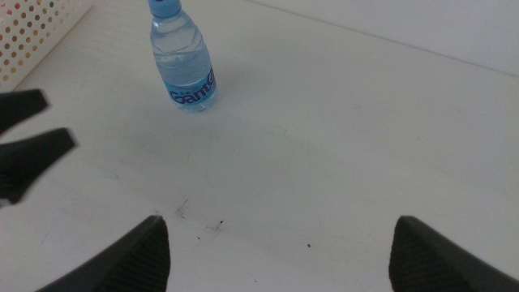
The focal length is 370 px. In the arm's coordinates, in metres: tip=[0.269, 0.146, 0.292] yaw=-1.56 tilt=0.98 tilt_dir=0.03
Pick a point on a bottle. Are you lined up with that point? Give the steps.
Bottle: pixel (184, 61)
Where the gripper would land, going straight down: below the picture
Offset right in the picture ≈ -0.099 m
Offset up in the picture ≈ 0.286 m
Picture right, in the arm's axes = (cos(yaw), sin(yaw)) = (cos(-1.56), sin(-1.56)) = (0.011, -1.000)
Picture up, in the arm's axes = (-sin(yaw), cos(yaw)) = (1.000, 0.011)
Move = offset right * picture right + offset up * picture up = -0.099 * (0.011, -1.000) + 0.286 * (1.000, 0.011) = (0.285, 0.102) m
Target = tip + move = (0.269, 0.146) + (0.285, 0.102) = (0.554, 0.248) m
Distance to move = sqrt(0.285^2 + 0.102^2) = 0.303 m
Lined up (within 0.02 m)? 0.303 >= 0.02, so no
